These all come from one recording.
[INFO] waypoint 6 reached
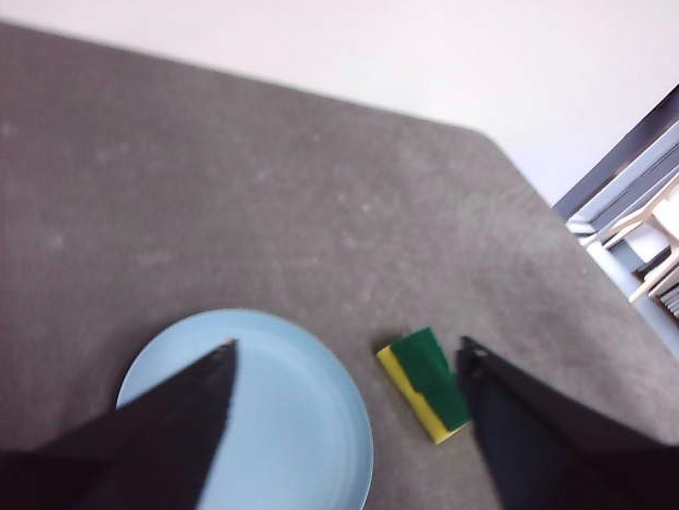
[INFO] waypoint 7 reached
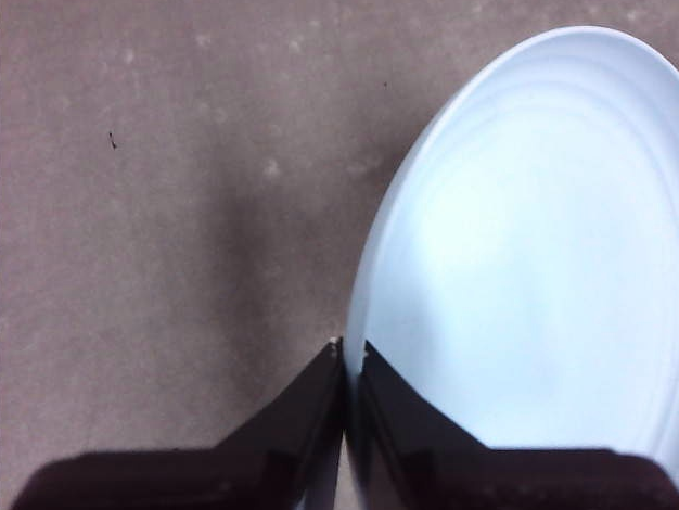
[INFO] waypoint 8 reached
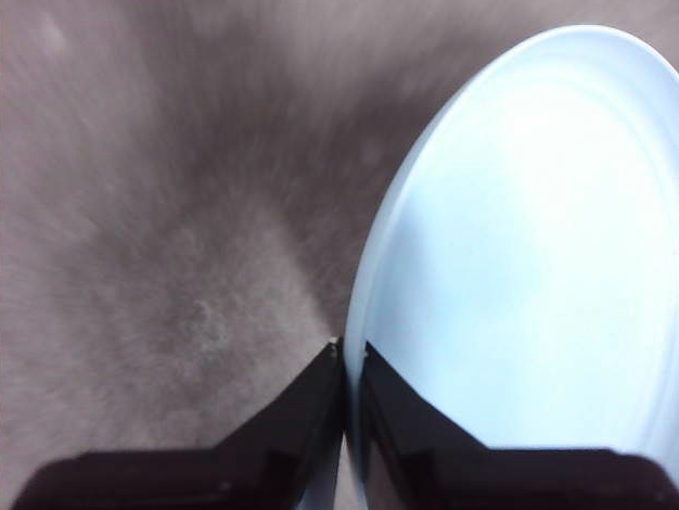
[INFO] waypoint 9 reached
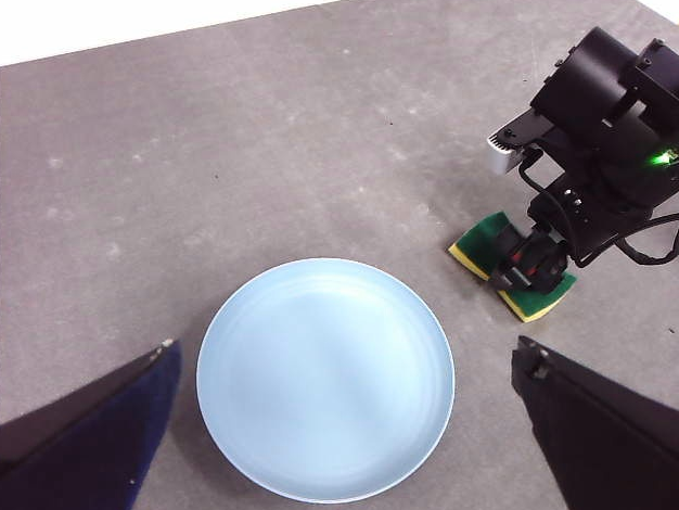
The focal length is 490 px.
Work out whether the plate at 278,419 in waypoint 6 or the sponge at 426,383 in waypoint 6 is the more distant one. the sponge
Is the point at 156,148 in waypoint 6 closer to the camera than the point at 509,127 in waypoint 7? no
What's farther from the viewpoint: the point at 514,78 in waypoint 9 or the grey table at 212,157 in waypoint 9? the point at 514,78 in waypoint 9
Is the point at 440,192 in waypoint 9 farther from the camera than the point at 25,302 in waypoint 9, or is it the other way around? the point at 440,192 in waypoint 9
